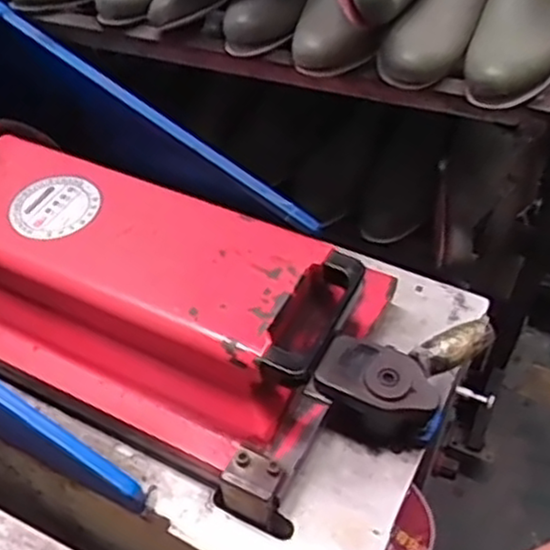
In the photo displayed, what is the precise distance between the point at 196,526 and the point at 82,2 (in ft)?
2.06

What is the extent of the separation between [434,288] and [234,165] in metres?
0.27

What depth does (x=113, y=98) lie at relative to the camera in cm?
87.5

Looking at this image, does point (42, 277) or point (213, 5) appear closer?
point (42, 277)

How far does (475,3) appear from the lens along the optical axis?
0.77m

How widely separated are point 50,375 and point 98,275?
0.387ft

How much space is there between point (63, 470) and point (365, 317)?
333 millimetres

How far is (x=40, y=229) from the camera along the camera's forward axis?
71.5 cm

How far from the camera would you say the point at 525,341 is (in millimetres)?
1789

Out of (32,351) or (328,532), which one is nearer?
(328,532)

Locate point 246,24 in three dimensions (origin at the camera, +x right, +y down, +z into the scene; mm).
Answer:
(-32, -276, 789)

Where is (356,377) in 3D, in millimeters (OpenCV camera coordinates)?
(75, 95, 668)

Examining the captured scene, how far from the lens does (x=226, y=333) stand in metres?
0.63

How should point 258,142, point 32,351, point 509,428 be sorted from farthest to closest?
1. point 509,428
2. point 258,142
3. point 32,351

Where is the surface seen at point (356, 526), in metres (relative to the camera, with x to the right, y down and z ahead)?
(0.073, 0.226, 0.650)

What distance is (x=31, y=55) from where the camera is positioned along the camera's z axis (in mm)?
880

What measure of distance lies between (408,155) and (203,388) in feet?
1.85

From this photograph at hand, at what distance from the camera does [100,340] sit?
2.286 ft

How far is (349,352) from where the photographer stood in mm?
690

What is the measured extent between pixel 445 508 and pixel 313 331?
96.6 cm

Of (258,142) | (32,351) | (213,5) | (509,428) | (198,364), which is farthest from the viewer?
(509,428)

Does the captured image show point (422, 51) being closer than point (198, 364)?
No

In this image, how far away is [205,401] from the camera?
661 mm
